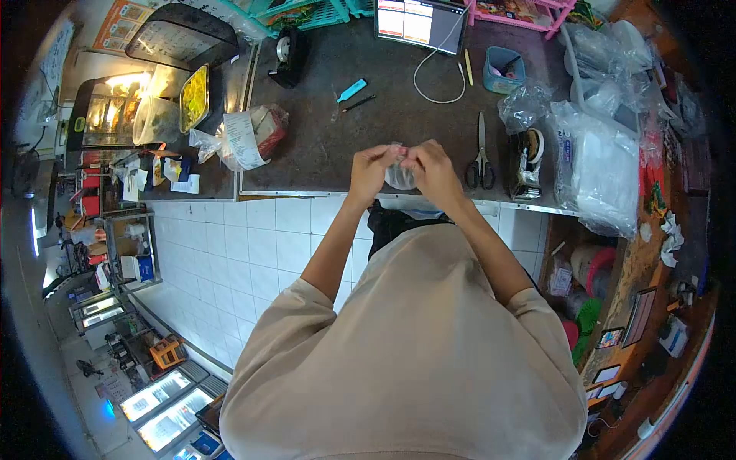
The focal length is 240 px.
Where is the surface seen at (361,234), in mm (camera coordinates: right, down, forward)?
(-15, 39, 1353)

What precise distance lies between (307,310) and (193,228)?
2154 millimetres

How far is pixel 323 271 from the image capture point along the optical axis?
0.38m

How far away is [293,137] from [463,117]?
1.558ft

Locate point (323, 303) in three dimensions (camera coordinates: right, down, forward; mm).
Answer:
(-67, 125, 370)

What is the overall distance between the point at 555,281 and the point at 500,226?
1.600 feet

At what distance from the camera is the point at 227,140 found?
0.54 metres

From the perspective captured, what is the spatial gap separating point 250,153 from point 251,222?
4.024ft

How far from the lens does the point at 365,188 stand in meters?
0.38

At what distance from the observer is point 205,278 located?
1905 millimetres

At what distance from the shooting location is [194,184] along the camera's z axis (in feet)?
2.51

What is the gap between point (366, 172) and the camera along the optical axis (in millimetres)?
379

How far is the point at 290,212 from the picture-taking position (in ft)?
5.09

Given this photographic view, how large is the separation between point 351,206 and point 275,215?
133.5 cm

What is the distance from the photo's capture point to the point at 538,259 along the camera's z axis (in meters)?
1.19

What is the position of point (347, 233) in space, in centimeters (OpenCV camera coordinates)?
(-2.7, 1.0, 38.9)

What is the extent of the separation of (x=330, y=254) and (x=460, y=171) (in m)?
0.37

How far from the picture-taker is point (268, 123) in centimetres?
58.8
